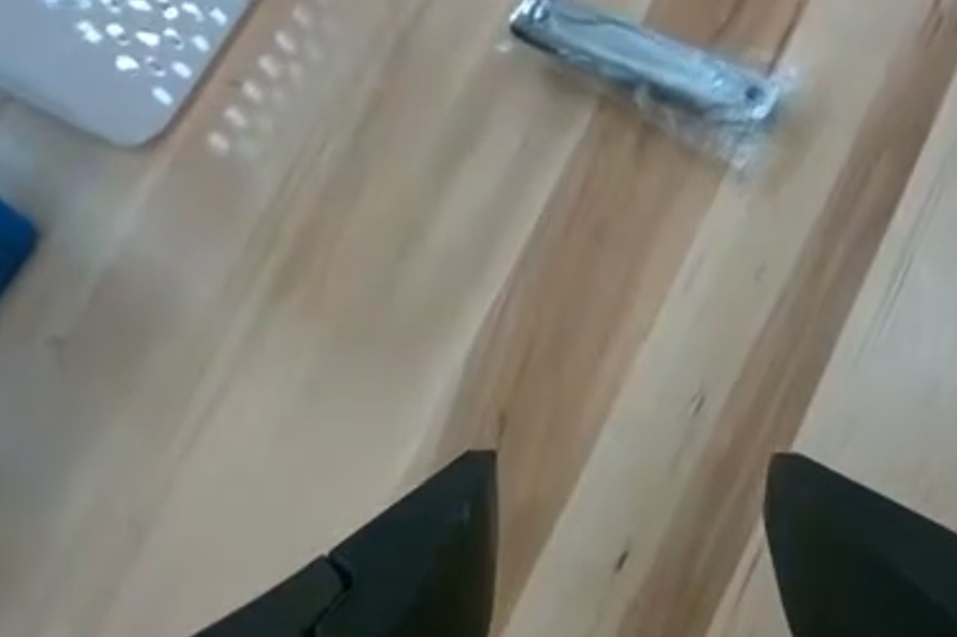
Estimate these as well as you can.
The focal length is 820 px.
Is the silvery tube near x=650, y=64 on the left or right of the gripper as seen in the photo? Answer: Right.
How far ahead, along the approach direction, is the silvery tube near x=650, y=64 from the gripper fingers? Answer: Roughly 5.6 in.
